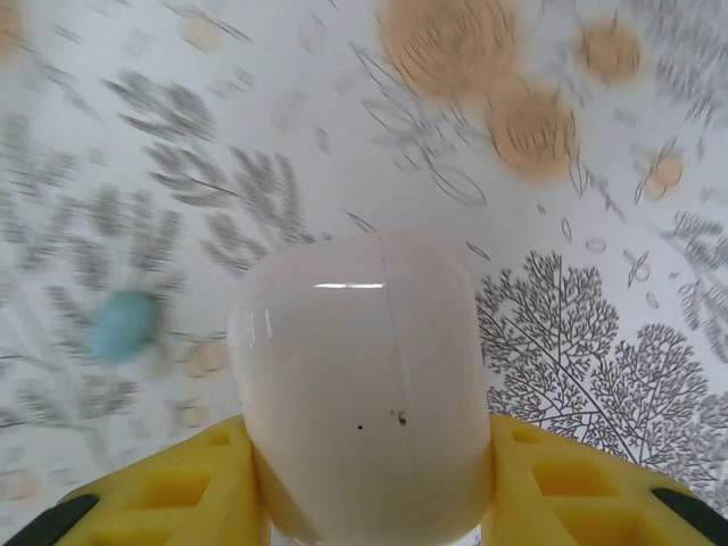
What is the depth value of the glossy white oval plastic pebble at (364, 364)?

2.8 inches

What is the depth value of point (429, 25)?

5.6 inches

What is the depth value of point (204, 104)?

5.3 inches

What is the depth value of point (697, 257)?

6.2 inches

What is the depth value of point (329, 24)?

5.4 inches

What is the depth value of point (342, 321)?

2.8 inches

